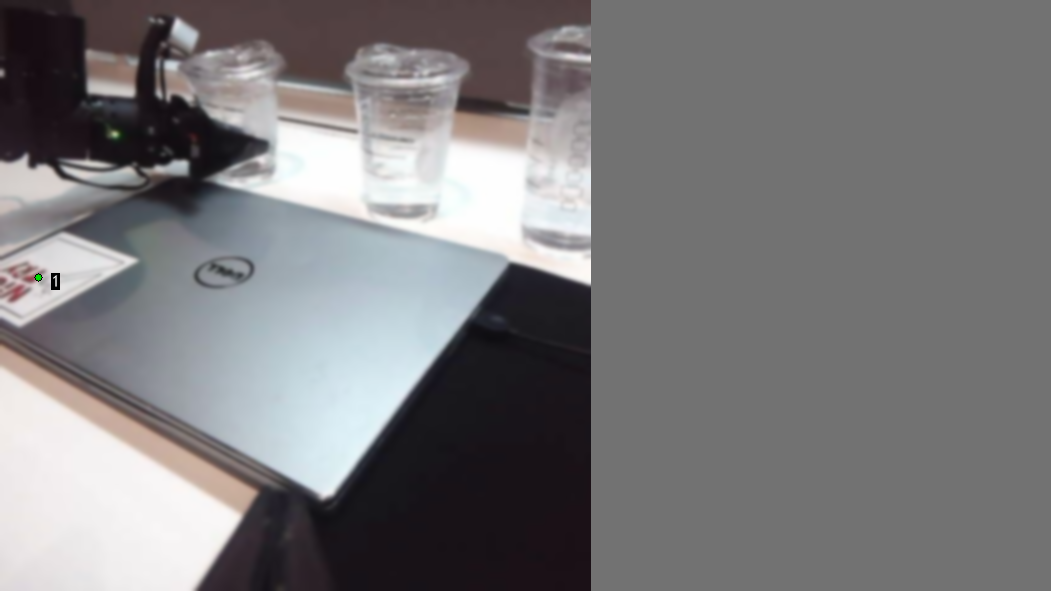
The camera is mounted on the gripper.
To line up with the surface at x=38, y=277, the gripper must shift left.
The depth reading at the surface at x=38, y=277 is 380 mm.
